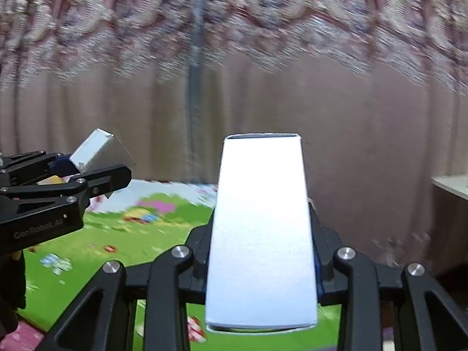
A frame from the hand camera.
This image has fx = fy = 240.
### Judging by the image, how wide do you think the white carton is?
About 0.035m.

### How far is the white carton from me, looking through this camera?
About 0.078m.

